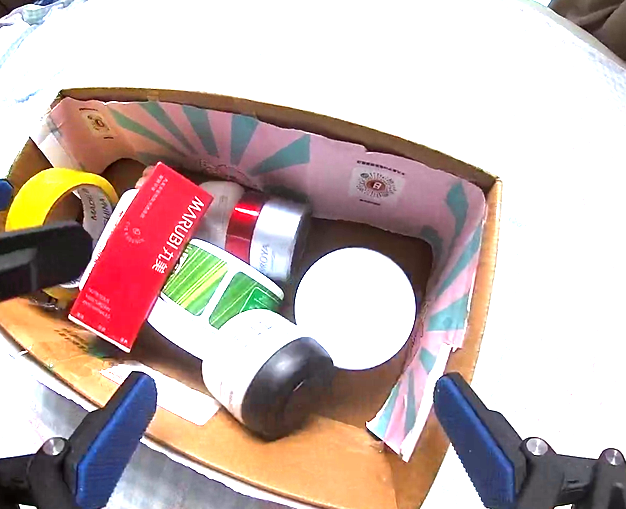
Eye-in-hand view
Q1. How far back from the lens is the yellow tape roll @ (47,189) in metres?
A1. 0.159

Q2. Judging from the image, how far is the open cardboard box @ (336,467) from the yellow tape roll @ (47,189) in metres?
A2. 0.238

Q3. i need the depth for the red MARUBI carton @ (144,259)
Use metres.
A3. 0.162

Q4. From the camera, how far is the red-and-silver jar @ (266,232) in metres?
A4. 0.187

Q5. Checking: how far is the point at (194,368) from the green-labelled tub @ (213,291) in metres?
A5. 0.061

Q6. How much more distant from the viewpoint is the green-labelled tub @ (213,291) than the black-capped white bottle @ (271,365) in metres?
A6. 0.026

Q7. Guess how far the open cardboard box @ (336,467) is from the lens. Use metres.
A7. 0.130

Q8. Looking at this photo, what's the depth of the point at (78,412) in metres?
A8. 0.198

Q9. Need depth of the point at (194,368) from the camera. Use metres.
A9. 0.184

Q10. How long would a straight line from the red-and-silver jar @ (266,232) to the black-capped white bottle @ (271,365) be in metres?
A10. 0.080

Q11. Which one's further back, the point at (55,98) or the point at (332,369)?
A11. point at (55,98)

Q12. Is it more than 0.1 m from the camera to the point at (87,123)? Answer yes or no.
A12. yes

